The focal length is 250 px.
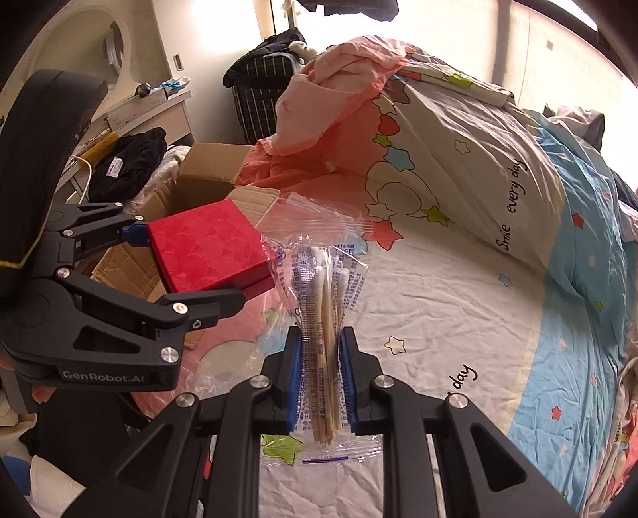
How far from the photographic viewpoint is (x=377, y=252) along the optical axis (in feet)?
1.49

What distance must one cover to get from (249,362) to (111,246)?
273 mm

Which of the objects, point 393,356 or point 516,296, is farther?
point 516,296

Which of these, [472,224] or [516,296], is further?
[472,224]

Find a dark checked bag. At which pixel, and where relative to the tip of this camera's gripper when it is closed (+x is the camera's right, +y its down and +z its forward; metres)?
(263, 87), offset (-0.217, -0.749, 0.598)

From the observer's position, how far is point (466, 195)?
1.347ft

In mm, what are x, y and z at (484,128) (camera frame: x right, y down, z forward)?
(339, -297, 352)

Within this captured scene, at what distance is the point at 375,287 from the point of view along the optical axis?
0.41 m

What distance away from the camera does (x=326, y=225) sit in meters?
0.44

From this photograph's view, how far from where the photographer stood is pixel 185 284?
0.11 meters

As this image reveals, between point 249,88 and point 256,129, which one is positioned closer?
point 249,88

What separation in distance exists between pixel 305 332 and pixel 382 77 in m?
0.52

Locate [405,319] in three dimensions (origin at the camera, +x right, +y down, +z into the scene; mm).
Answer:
(137, 75, 371)

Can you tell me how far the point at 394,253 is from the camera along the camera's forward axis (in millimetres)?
450

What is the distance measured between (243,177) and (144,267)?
1.176 feet

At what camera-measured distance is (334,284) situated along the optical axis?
0.12 meters

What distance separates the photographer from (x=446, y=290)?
0.40 m

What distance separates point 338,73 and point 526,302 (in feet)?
2.06

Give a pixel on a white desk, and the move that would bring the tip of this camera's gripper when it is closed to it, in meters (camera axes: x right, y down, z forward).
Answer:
(160, 103), offset (-0.498, -0.562, 0.371)
